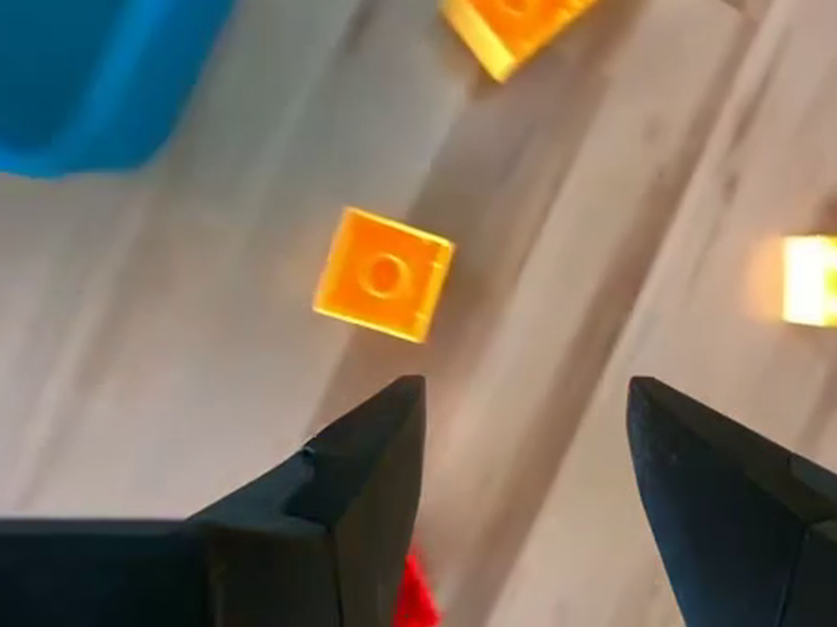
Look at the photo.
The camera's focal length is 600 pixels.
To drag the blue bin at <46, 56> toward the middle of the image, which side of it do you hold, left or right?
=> right
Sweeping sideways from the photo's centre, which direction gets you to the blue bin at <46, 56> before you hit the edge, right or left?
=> left
